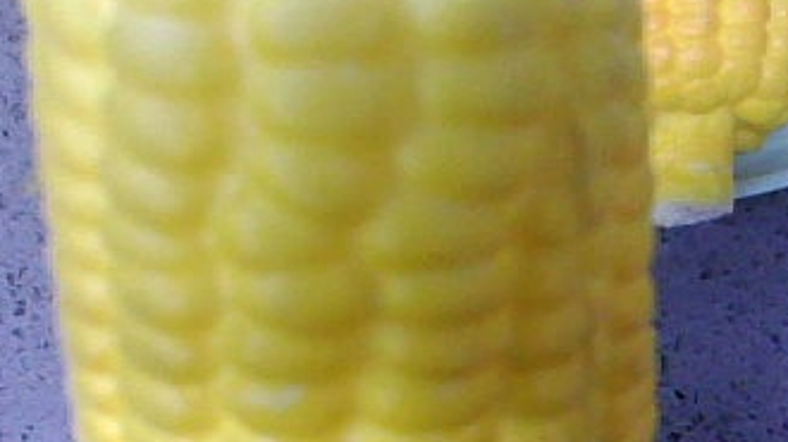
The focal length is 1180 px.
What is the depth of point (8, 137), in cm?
24.8
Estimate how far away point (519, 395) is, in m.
0.079
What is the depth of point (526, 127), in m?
0.071
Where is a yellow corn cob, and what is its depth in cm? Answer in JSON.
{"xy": [337, 44], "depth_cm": 6.6}
